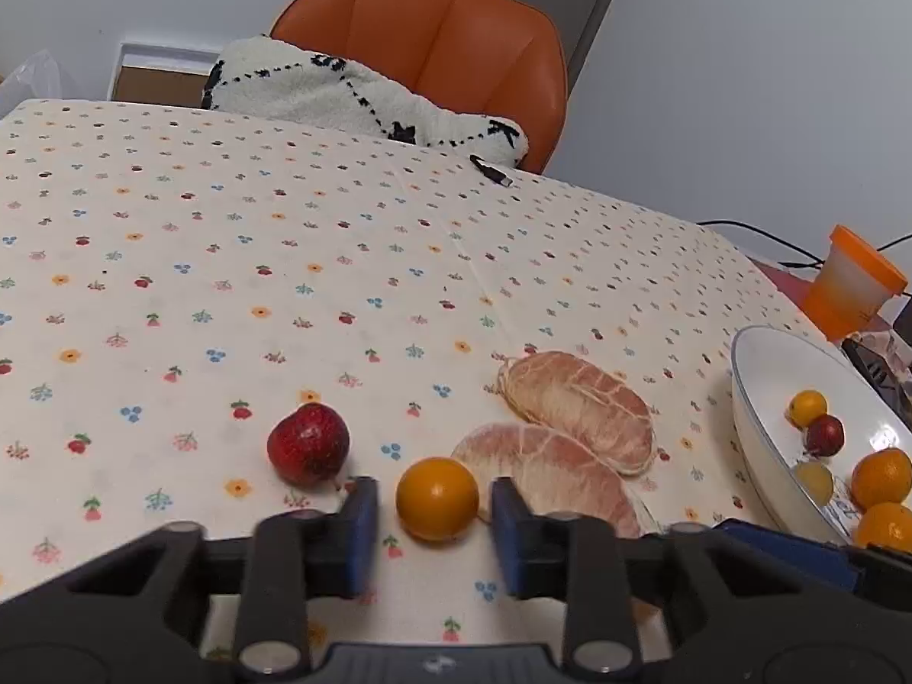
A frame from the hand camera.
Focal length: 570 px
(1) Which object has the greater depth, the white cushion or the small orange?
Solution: the white cushion
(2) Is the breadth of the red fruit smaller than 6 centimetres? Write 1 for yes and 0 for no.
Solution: 1
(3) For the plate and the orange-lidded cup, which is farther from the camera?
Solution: the orange-lidded cup
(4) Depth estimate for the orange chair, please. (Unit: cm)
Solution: about 82.1 centimetres
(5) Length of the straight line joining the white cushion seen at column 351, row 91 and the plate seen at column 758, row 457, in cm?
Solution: about 70.6 centimetres
